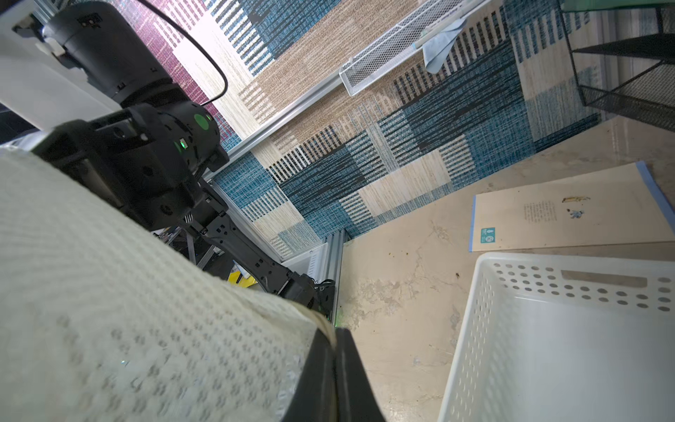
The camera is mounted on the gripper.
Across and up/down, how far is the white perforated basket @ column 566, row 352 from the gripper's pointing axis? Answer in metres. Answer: right by 0.295 m, down by 0.200 m
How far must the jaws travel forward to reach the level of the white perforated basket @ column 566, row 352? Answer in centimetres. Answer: 13.4 cm
